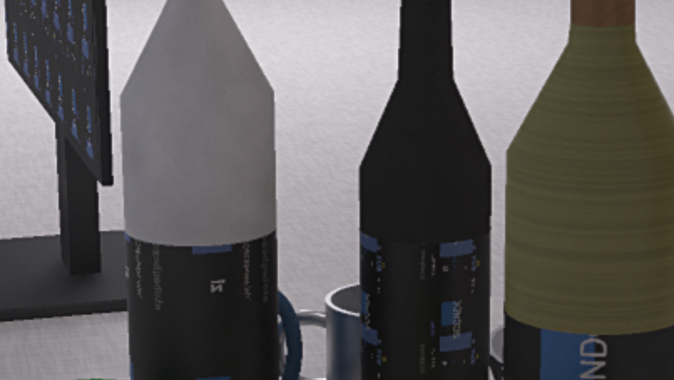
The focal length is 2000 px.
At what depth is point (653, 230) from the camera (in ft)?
3.070

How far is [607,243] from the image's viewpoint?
932 millimetres

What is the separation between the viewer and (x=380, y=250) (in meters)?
1.139

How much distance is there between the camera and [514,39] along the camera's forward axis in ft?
9.196

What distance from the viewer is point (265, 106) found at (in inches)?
43.88

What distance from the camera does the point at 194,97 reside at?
3.582 ft

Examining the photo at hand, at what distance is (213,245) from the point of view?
110.9cm
